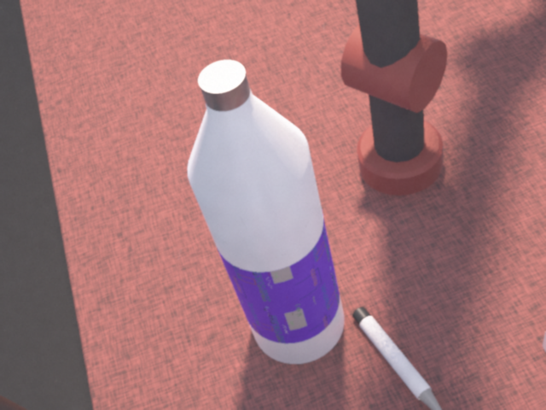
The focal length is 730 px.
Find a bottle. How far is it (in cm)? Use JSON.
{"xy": [265, 218], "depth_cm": 49.6}
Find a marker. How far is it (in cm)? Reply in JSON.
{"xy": [395, 358], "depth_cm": 63.5}
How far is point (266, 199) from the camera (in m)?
0.484
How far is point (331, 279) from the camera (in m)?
0.608
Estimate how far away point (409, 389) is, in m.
0.624
